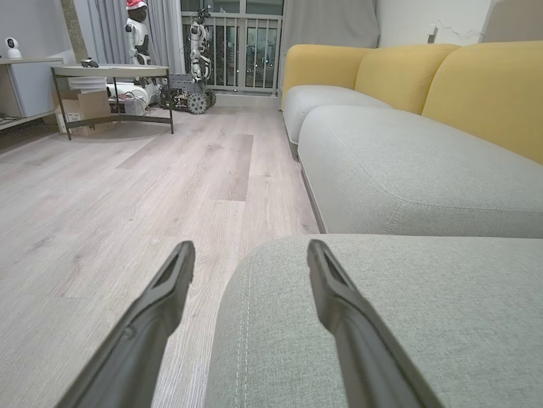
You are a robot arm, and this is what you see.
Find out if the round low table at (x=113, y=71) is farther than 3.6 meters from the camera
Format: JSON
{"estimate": false}

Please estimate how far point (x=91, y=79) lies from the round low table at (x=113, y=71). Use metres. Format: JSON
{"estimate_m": 0.34}

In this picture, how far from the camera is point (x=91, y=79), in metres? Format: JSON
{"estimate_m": 1.97}

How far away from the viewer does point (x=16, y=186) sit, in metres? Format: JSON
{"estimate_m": 1.21}

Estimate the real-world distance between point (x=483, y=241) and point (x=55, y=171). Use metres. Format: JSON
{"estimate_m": 1.74}

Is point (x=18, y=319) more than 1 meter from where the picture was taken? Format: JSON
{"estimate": false}

